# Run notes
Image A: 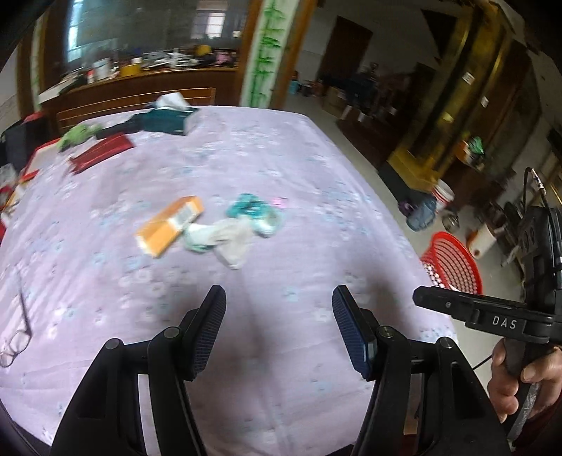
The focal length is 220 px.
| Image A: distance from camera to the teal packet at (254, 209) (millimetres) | 330 |
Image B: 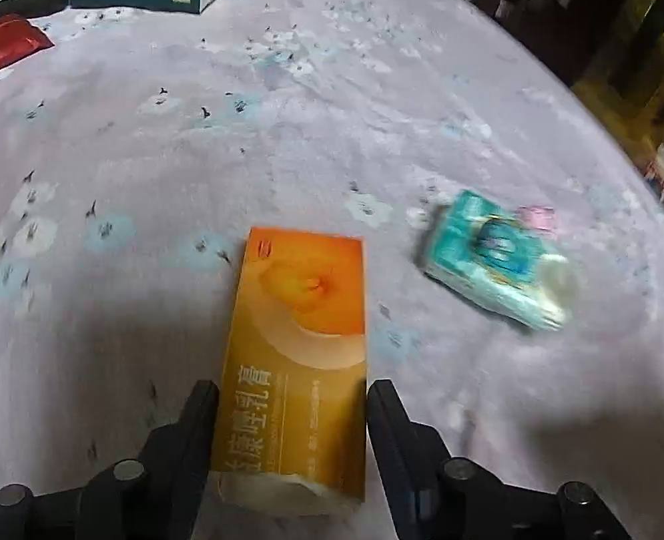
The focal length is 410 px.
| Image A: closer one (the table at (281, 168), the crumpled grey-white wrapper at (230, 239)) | crumpled grey-white wrapper |
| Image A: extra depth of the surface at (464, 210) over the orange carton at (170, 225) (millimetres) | 2260 |
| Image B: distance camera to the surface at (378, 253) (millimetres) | 198 |
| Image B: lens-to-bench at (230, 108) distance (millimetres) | 234 |
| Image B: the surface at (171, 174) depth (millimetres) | 194 |
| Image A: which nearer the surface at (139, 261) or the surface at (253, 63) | surface at (139, 261) |
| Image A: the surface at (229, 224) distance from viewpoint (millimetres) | 267 |
